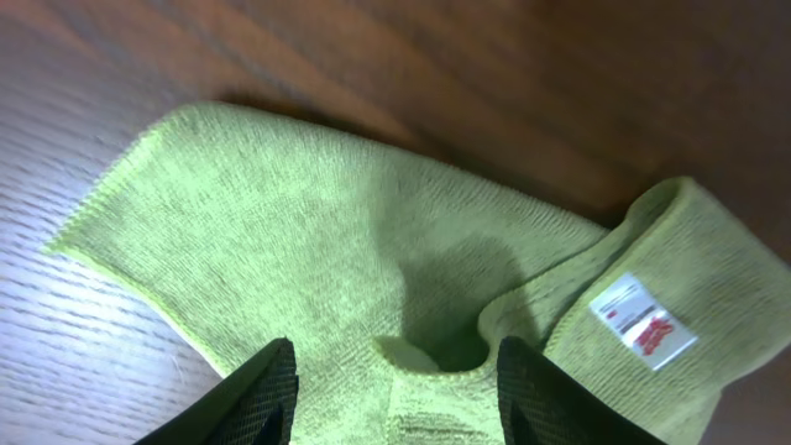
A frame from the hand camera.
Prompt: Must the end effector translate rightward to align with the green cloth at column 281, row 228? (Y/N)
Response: N.

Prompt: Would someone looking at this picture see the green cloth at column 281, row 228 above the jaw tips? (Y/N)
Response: Y.

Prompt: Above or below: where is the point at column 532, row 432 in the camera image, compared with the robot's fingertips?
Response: Below.

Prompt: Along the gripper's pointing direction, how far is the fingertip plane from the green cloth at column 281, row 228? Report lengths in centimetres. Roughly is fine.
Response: 6 centimetres.

